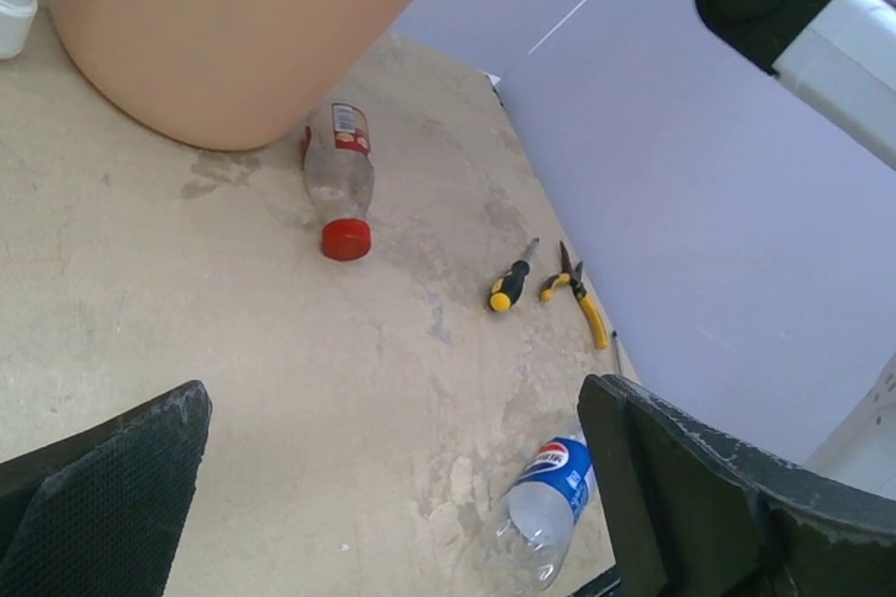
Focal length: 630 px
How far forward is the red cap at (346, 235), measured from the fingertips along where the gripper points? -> 288mm
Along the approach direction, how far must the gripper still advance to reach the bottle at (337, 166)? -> 352mm
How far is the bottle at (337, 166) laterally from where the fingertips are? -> left: 78mm
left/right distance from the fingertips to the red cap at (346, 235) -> left: 67mm
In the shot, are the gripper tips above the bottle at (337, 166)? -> no
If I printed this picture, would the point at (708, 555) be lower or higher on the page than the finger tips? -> lower
